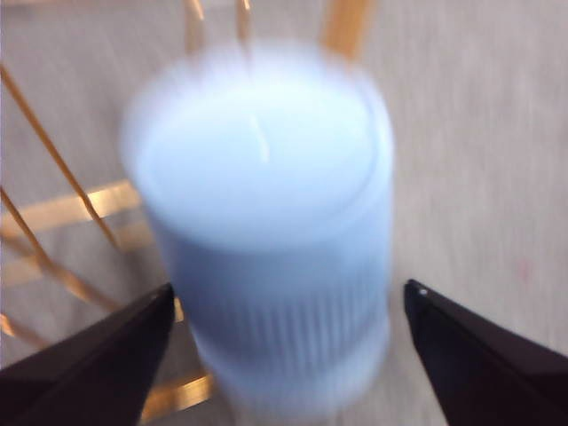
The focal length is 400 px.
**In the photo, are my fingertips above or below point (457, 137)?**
below

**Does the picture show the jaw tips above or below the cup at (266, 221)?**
below

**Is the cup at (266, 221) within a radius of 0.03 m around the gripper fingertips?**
no

